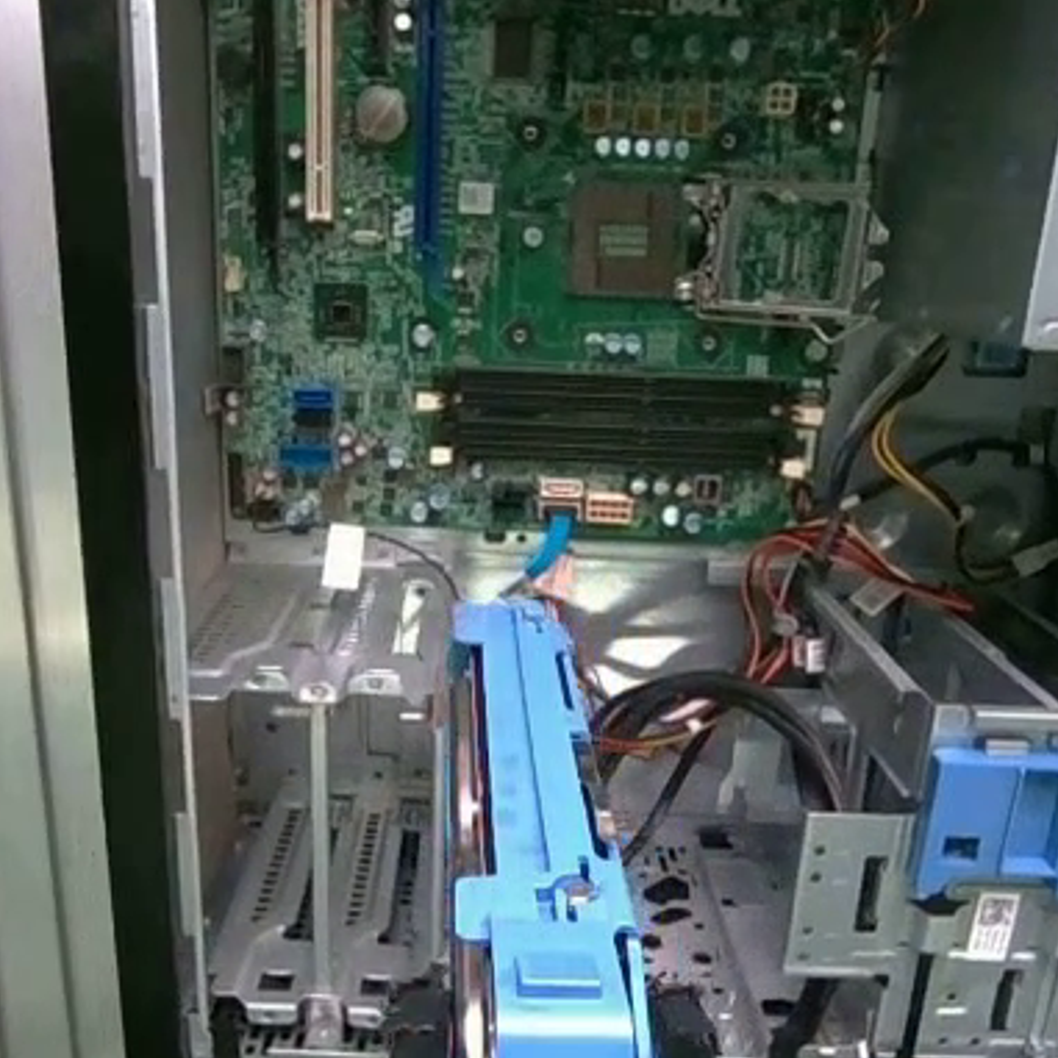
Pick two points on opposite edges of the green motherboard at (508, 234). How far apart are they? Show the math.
Actual size: about 25.2 cm
Opposite edges: (219, 230), (877, 240)
Size in the image = sqrt((877 - 219)^2 + (240 - 230)^2) = 658 px
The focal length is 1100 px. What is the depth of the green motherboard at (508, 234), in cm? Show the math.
Depth = focal length * actual size / size in the image = 1100 * 25.2 / 658 = 42.1 cm
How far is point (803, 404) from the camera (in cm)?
43.5
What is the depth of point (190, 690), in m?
0.343
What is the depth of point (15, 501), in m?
0.487
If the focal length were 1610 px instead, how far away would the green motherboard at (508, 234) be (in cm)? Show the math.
Depth = focal length * actual size / size in the image = 1610 * 25.2 / 658 = 61.7 cm
